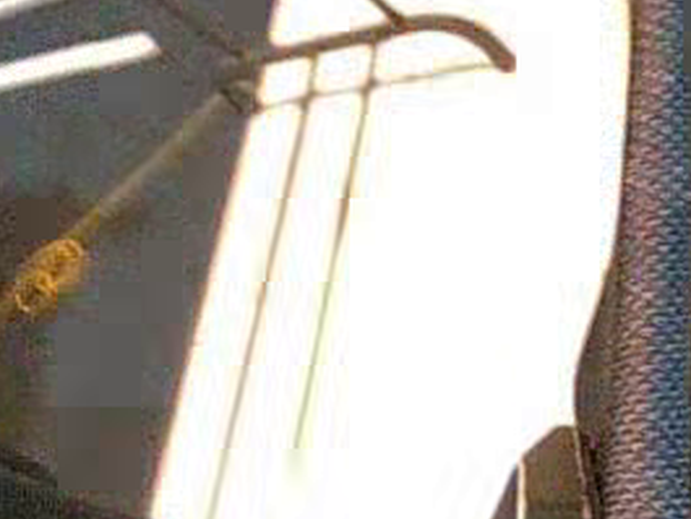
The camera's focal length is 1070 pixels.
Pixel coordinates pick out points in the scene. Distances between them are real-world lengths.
The distance of the point at (668, 191) from the point at (663, 74) is about 0.4 inches.
The distance of the point at (329, 311) from the point at (663, 228) is about 51.5 inches.
The distance of the point at (658, 1) from the point at (384, 74) is about 56.6 inches.
